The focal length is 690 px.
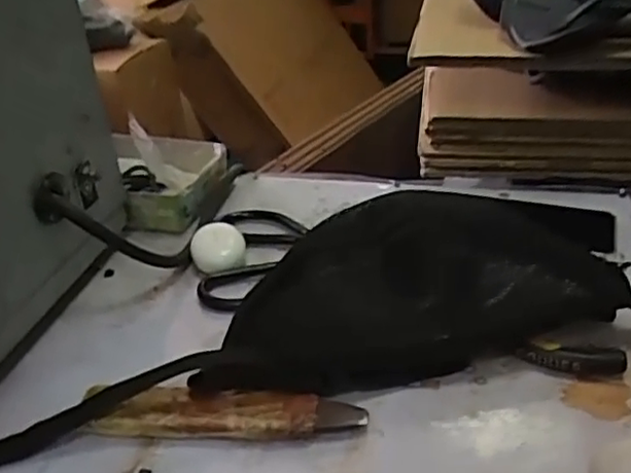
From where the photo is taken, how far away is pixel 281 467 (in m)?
0.419

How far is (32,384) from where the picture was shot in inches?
19.53

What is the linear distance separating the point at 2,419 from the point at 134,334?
11.0 centimetres

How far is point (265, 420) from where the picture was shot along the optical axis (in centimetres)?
42.8

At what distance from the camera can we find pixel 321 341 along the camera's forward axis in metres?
0.462

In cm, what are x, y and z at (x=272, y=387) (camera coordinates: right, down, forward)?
(-2.8, 9.8, 44.9)

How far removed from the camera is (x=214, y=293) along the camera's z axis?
0.561 meters

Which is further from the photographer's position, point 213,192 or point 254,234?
point 213,192

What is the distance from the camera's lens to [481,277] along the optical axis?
1.567 feet

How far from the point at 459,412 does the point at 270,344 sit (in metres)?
0.131

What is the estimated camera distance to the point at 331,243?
0.487 meters

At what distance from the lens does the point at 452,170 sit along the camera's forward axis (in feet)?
2.253

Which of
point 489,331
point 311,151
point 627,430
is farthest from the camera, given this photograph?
point 311,151

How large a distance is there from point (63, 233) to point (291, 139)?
2119 millimetres

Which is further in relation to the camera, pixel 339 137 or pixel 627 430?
pixel 339 137

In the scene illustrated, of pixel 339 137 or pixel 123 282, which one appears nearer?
pixel 123 282

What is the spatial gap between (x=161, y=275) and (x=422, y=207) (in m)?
0.238

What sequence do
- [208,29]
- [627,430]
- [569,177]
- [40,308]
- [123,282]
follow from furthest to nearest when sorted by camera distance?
[208,29]
[569,177]
[123,282]
[40,308]
[627,430]

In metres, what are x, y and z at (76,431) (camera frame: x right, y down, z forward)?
(-0.153, 0.125, 0.443)

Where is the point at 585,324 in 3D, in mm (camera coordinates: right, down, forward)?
(193, 63, 491)

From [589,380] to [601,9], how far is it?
12.64 inches

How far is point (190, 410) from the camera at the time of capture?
43.6 cm

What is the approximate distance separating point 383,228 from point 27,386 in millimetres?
278
